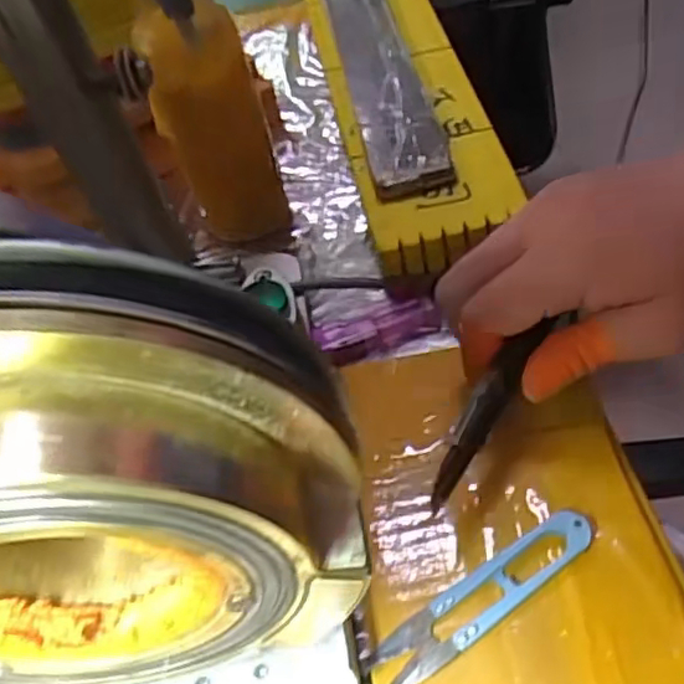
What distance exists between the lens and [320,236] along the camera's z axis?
17.88 inches

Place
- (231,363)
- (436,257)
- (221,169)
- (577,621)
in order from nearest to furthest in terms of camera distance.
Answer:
(231,363) < (577,621) < (436,257) < (221,169)

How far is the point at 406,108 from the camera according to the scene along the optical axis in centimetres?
43.7

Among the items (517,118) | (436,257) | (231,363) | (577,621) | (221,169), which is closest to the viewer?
(231,363)

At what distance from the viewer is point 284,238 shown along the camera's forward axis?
1.499 feet

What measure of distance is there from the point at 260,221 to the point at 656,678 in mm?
323

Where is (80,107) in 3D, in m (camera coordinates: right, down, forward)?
(-0.095, -0.085, 0.296)

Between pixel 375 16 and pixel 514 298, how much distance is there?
32.8cm

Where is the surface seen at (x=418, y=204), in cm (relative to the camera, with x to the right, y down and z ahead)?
(4.2, -7.1, 39.1)

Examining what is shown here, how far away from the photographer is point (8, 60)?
0.281 m

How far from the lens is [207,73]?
39.4cm

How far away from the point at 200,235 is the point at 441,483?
26.2 centimetres

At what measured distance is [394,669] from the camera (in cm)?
26.3

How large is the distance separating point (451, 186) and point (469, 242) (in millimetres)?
35

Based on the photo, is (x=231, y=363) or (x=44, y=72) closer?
(x=231, y=363)

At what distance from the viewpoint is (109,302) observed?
127 millimetres

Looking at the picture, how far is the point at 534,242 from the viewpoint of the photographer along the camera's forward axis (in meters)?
0.286

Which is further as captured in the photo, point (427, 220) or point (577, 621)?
point (427, 220)

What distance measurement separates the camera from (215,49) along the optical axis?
1.302 feet

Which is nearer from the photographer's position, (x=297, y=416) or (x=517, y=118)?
(x=297, y=416)

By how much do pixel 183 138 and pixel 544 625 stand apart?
298 mm

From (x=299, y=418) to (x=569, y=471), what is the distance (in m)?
0.196

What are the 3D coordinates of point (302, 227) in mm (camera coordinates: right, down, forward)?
(-22, -69, 467)
